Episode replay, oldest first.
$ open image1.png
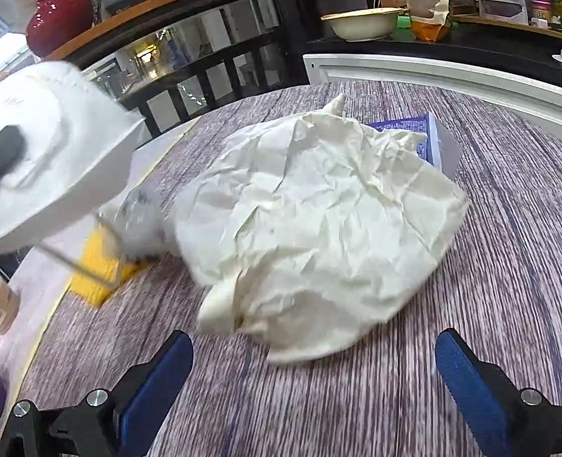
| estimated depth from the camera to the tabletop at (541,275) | 131 millimetres |
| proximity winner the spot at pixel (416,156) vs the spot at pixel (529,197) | the spot at pixel (416,156) |
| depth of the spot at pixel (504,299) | 132 millimetres |
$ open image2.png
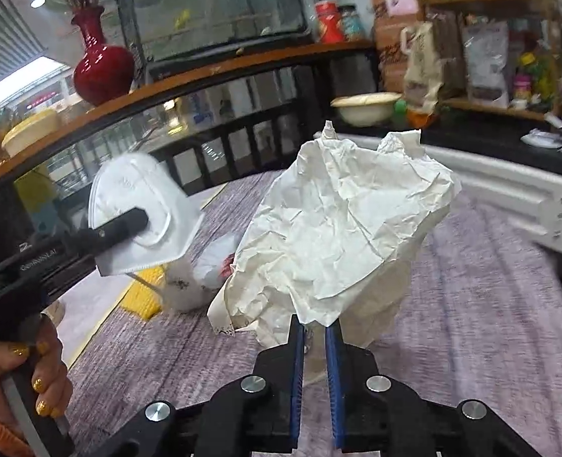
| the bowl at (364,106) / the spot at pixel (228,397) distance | 787 millimetres |
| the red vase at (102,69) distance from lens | 789 millimetres |
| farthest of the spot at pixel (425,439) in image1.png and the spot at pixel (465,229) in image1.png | the spot at pixel (465,229) in image1.png |
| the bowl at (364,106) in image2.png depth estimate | 735 millimetres |
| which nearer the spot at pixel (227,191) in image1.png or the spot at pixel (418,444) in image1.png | the spot at pixel (418,444) in image1.png |
